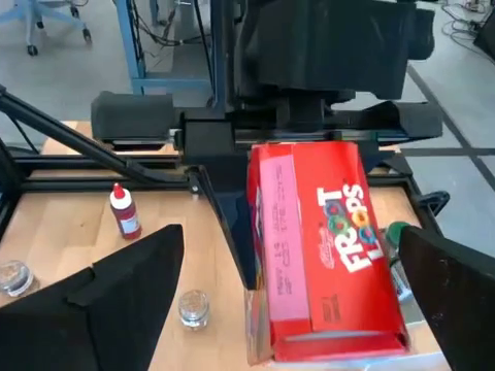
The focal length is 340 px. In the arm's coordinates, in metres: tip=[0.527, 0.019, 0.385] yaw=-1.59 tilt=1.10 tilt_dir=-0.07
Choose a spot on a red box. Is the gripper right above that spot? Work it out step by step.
Red box: at (323, 309)
Going straight down, the gripper lands at: (296, 239)
Gap right in the image ≈ 0.006 m
Gap up in the image ≈ -0.023 m
Image right, in the arm's axes = (cos(yaw), sin(yaw)) = (cos(-1.59), sin(-1.59)) = (-0.019, -1.000)
Image up, in the arm's axes = (-sin(yaw), cos(yaw)) = (1.000, -0.019)
Move = gap right * image right + gap up * image up = 0.006 * (-0.019, -1.000) + (-0.023) * (1.000, -0.019) = (-0.023, -0.006) m
New position = tip + move = (0.527, 0.019) + (-0.023, -0.006) = (0.504, 0.013) m
Length of the move = sqrt((-0.023)^2 + (-0.006)^2) = 0.024 m
Lined up (within 0.02 m)? 0.024 >= 0.02, so no
